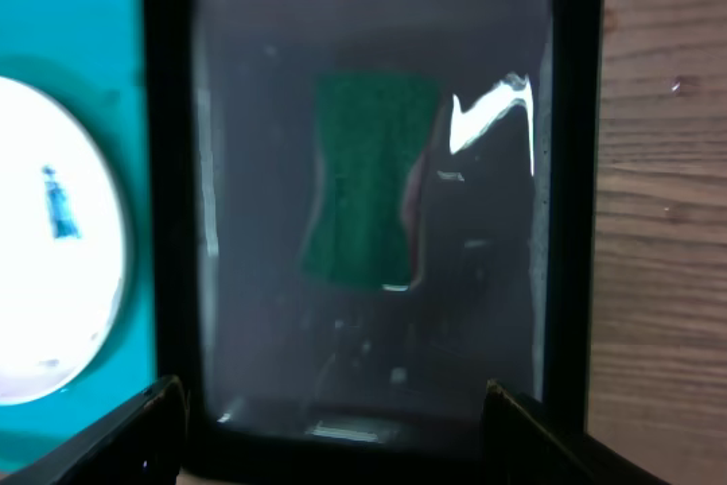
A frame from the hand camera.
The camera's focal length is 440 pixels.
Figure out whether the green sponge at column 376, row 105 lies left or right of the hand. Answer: Right
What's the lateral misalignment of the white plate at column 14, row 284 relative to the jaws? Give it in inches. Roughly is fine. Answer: 8 in left
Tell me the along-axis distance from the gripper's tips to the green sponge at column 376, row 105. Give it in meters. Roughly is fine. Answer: About 0.13 m
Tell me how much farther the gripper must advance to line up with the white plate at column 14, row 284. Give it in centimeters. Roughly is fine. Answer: About 16 cm
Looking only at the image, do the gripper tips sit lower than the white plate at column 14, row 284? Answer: Yes
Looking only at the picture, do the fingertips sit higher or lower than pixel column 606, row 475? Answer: Higher
